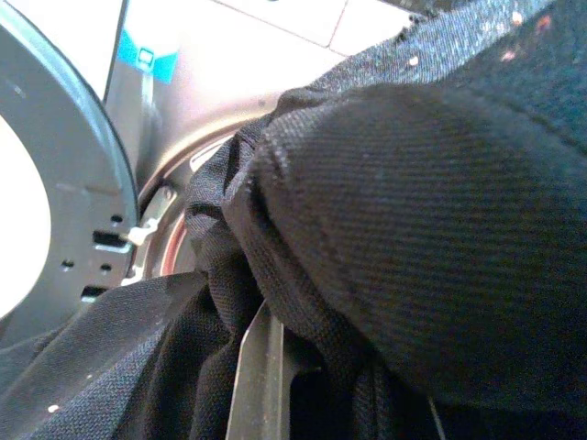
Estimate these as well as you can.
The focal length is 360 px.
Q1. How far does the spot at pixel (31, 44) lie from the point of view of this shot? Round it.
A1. Somewhere near 0.23 metres.

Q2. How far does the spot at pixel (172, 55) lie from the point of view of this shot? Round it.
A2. Somewhere near 0.29 metres.

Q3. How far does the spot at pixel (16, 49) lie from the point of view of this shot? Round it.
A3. Somewhere near 0.23 metres.

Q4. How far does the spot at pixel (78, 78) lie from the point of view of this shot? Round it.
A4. Somewhere near 0.26 metres.

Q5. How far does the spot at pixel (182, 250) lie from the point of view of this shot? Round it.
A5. Somewhere near 0.36 metres.

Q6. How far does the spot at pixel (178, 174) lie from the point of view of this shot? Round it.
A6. Somewhere near 0.33 metres.

